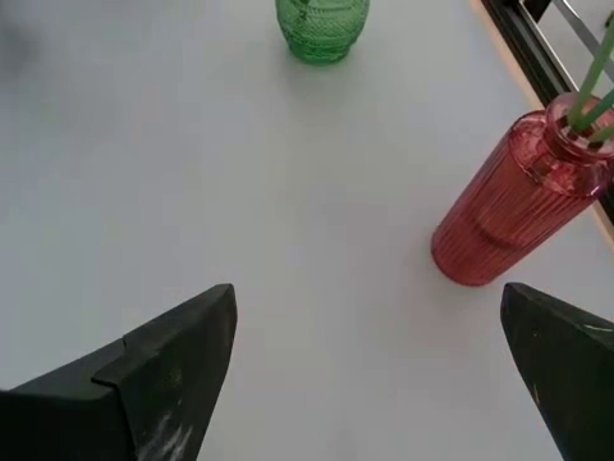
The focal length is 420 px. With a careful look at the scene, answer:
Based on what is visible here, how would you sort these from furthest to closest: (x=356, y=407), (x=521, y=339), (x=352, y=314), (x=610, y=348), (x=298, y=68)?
1. (x=298, y=68)
2. (x=352, y=314)
3. (x=356, y=407)
4. (x=521, y=339)
5. (x=610, y=348)

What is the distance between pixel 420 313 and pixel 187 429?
0.207 meters

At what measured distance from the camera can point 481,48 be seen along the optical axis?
1.259 feet

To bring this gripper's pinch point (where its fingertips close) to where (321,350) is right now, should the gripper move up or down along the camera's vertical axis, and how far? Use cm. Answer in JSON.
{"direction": "down", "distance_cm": 5.3}

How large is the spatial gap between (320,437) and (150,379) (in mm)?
188

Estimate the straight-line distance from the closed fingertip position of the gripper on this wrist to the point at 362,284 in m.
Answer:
0.164

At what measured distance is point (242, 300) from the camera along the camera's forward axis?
0.261m

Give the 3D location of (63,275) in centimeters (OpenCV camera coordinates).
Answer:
(-15.0, 2.8, 26.3)

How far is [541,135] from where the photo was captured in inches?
7.07

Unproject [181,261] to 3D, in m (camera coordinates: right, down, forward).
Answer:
(-0.080, 0.020, 0.271)

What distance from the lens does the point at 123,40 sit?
1.180 ft

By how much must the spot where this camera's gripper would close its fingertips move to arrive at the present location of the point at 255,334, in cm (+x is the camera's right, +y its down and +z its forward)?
(-4.8, 4.4, 14.4)

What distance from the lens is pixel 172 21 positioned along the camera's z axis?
1.228ft

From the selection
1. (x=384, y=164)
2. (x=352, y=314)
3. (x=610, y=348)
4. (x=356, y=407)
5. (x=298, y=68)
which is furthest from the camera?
(x=298, y=68)

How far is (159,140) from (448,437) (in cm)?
27.8

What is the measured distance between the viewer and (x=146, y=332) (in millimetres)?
77

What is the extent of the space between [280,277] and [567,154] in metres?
0.174

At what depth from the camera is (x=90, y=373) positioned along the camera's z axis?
0.062m

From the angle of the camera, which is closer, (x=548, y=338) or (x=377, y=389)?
(x=548, y=338)

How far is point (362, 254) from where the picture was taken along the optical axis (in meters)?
0.280

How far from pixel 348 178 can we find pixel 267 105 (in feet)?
0.303

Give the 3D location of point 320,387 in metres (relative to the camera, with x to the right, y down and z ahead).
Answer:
(0.008, 0.091, 0.240)

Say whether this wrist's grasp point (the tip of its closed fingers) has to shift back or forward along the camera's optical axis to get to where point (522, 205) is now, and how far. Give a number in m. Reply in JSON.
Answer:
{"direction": "forward", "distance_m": 0.084}

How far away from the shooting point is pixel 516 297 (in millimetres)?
97

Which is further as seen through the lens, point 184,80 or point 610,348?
point 184,80

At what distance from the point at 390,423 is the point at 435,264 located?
106mm

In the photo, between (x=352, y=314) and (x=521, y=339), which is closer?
(x=521, y=339)
